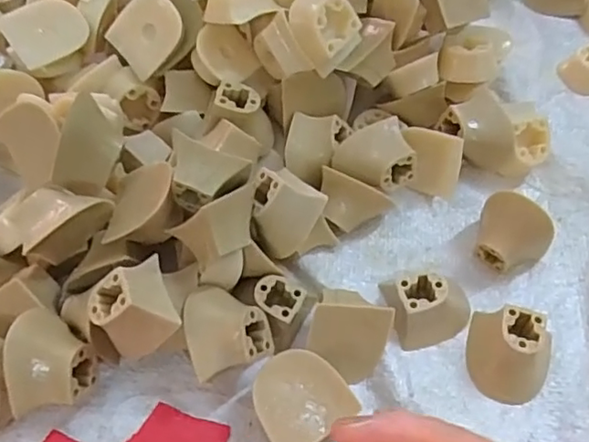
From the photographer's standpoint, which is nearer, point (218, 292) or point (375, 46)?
point (218, 292)

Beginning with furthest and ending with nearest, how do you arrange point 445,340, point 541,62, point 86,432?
point 541,62 → point 445,340 → point 86,432

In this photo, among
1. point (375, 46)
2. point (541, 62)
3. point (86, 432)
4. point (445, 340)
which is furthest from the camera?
point (541, 62)

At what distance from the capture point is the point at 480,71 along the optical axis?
376 millimetres

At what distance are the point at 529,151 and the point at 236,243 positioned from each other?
7.84 inches

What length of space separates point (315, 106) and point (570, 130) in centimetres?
17.6

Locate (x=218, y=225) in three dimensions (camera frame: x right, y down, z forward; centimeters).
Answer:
(-3.6, 0.2, 28.0)

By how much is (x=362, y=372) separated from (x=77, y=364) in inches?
5.59

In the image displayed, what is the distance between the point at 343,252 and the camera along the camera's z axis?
1.151ft

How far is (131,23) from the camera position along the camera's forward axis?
1.175 ft

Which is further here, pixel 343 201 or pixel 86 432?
pixel 343 201

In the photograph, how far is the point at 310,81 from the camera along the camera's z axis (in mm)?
361

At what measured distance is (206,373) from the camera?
0.28 meters

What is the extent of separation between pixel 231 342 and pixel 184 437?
0.06 m

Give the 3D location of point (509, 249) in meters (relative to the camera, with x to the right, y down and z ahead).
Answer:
(0.120, 0.016, 0.326)

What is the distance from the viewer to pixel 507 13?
1.518 feet

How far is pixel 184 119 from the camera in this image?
360 mm

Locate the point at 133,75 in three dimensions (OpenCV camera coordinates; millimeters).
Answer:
(-103, -93, 371)

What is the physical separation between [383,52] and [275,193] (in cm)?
12.2

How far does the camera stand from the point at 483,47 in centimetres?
37.1

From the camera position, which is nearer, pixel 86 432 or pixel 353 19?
pixel 86 432

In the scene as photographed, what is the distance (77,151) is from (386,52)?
0.633 ft

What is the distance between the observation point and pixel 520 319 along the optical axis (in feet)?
1.00
